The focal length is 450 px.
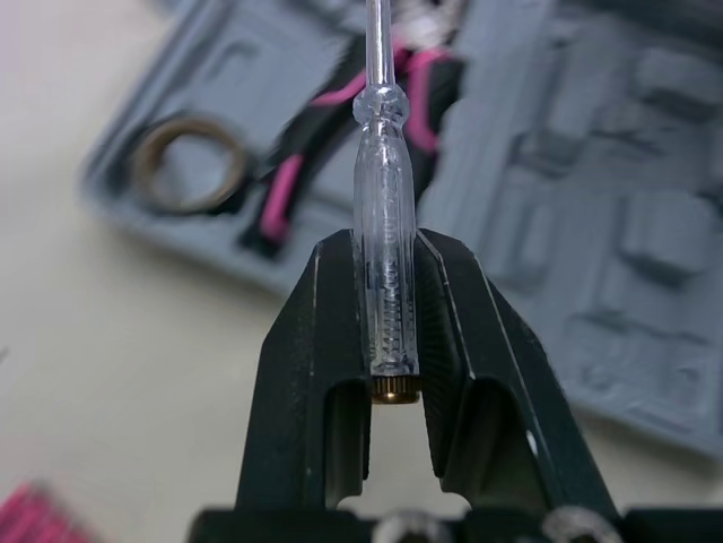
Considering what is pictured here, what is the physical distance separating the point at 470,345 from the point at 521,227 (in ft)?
0.378

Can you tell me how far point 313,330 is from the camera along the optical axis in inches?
2.49

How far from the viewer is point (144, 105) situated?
18.1 cm

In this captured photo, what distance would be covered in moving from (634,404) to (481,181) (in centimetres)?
9.2

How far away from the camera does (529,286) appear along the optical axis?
15.8cm

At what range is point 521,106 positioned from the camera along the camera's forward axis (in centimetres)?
18.3

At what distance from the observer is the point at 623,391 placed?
145 mm

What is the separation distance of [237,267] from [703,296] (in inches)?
6.49

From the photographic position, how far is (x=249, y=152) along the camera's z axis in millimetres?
175

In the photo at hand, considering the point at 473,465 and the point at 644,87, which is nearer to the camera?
the point at 473,465

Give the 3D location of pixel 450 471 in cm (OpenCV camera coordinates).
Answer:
(1.3, 3.0, 6.6)

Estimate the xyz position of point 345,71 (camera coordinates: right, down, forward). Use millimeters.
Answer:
(-8, -87, 194)

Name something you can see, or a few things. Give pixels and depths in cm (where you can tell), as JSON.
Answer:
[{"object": "clear-handled screwdriver", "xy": [381, 170]}, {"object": "pliers", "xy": [305, 157], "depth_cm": 17.4}]

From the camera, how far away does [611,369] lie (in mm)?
148

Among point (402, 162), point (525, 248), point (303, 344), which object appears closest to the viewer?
point (303, 344)

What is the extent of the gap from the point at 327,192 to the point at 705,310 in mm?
141

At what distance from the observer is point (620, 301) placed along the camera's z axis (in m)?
0.156

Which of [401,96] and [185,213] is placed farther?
[185,213]
